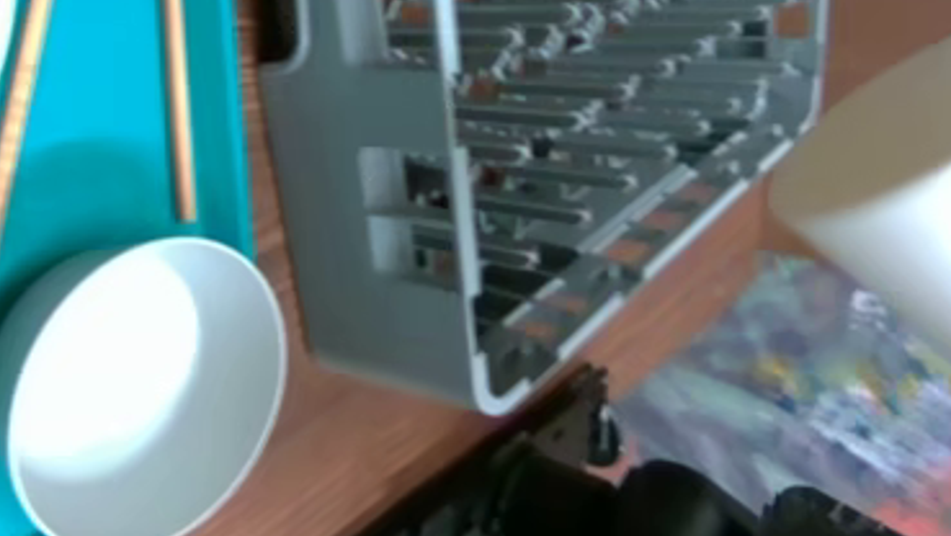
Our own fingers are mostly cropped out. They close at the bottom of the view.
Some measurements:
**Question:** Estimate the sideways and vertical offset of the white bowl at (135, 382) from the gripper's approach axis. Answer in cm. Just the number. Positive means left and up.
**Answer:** (9.6, -14.2)

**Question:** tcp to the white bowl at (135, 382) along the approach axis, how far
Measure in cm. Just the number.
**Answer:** 21.4

